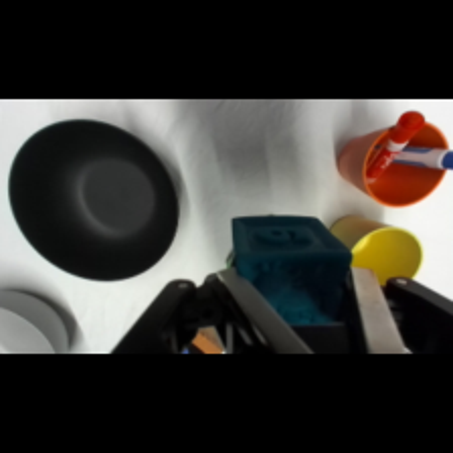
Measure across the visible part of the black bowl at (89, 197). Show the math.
Physical size ≈ 16.9 cm
Opposite edges: (94, 122), (94, 278)
Apparent size = 278 - 122 = 156 px
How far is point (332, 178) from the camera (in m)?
0.312
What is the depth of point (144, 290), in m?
0.356
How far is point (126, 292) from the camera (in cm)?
35.6
